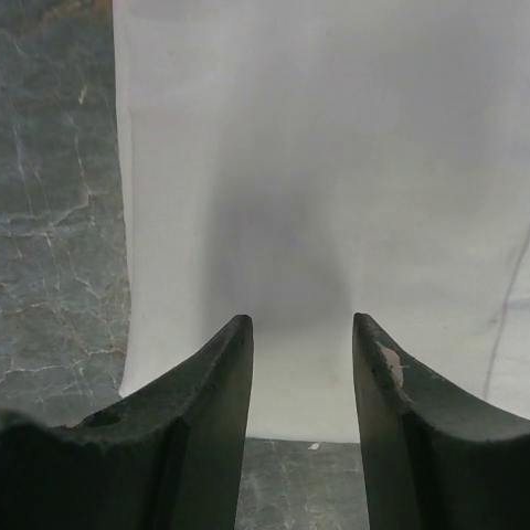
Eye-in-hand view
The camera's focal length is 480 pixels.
Horizontal alignment with the cloth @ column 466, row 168 requires moving which way, left or right? Use a full sentence. Answer: To bring the tool in line with the cloth, nudge it right.
Still short of the cloth after the jaws advance 70 millimeters straight ahead? (yes/no) Answer: no
